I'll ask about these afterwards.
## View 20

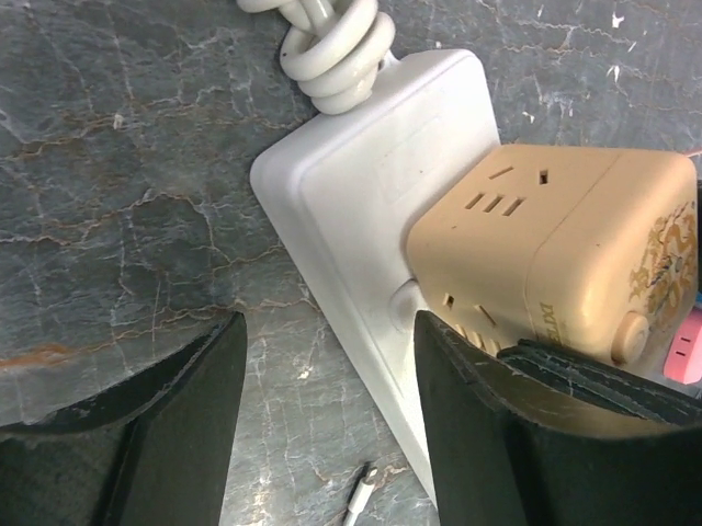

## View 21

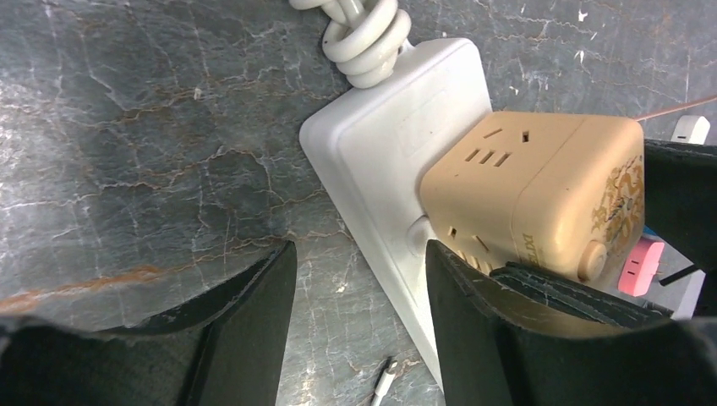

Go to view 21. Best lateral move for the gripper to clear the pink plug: left.
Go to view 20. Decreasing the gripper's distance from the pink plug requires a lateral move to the right.
